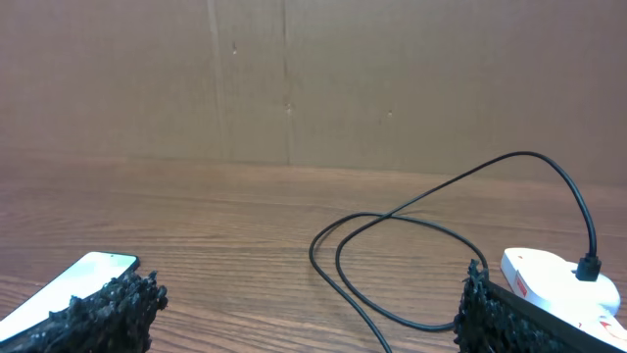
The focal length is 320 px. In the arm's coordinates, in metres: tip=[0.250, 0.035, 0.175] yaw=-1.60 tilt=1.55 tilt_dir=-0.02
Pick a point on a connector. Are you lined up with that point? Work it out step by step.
Connector: at (589, 268)
Going straight down, the gripper lands: below the picture
Gap right in the picture ≈ 0.228 m
Gap up in the picture ≈ 0.136 m
Picture right, in the arm's axes = (cos(yaw), sin(yaw)) = (cos(-1.60), sin(-1.60)) = (-0.029, -1.000)
Picture up, in the arm's axes = (-sin(yaw), cos(yaw)) = (1.000, -0.029)
Move = gap right × picture right + gap up × picture up = 0.228 × (-0.029, -1.000) + 0.136 × (1.000, -0.029) = (0.129, -0.232) m
Goal = tip + move = (0.250, 0.035) + (0.129, -0.232) = (0.379, -0.197) m
Length of the move = √(0.129² + (-0.232)²) = 0.265 m
Lined up (within 0.02 m)? 0.265 ≥ 0.02, so no
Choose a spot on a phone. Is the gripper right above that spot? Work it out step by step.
Phone: at (101, 266)
Going straight down, the gripper lands: below the picture
Gap right in the picture ≈ -0.254 m
Gap up in the picture ≈ 0.218 m
Picture right, in the arm's axes = (cos(yaw), sin(yaw)) = (cos(-1.60), sin(-1.60)) = (-0.029, -1.000)
Picture up, in the arm's axes = (-sin(yaw), cos(yaw)) = (1.000, -0.029)
Move = gap right × picture right + gap up × picture up = -0.254 × (-0.029, -1.000) + 0.218 × (1.000, -0.029) = (0.225, 0.248) m
Goal = tip + move = (0.250, 0.035) + (0.225, 0.248) = (0.475, 0.283) m
Length of the move = √(0.225² + 0.248²) = 0.335 m
Lined up (within 0.02 m)? 0.335 ≥ 0.02, so no
